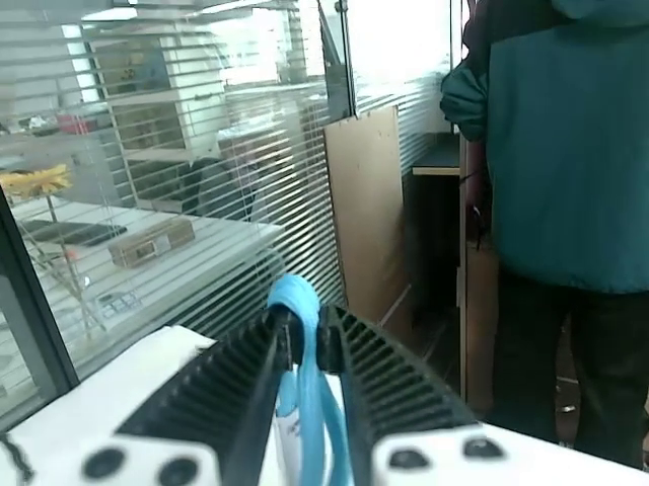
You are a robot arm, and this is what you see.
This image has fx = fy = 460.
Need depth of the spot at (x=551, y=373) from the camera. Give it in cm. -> 104.3
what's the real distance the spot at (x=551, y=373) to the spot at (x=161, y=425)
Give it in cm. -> 113.8
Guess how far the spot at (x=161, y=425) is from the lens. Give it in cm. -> 8.7
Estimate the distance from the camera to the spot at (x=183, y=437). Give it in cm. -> 8.4
